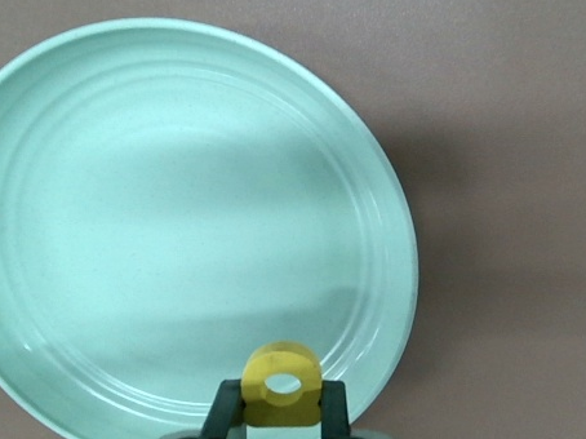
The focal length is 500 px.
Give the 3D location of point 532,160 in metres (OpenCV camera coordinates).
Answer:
(0.099, -0.024, 0.202)

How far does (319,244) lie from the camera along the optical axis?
8.43 inches

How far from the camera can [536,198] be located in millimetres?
207

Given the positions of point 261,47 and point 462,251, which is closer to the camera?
point 261,47

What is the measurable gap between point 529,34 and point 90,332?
22.9cm

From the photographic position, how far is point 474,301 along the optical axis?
0.22 meters

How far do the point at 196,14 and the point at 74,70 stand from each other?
0.05 meters

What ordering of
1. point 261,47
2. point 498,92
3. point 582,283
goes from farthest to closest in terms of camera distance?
point 582,283 → point 498,92 → point 261,47

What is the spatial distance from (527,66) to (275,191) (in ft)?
0.37

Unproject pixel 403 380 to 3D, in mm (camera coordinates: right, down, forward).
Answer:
(53, 78, 239)

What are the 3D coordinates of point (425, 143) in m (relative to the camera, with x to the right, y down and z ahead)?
(0.055, -0.031, 0.205)

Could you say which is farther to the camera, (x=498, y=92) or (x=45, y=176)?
(x=45, y=176)

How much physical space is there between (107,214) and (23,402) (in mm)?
93

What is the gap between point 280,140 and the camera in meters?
0.20

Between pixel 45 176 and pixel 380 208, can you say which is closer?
pixel 380 208

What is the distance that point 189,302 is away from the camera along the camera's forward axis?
23.0 centimetres

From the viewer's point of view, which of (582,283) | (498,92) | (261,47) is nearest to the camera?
(261,47)

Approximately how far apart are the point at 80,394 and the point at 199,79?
0.515ft

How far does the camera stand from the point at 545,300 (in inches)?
8.67

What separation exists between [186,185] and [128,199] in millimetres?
27

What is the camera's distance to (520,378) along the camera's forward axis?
23.3cm

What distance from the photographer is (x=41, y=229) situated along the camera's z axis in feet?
0.74

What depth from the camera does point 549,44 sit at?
0.619 feet
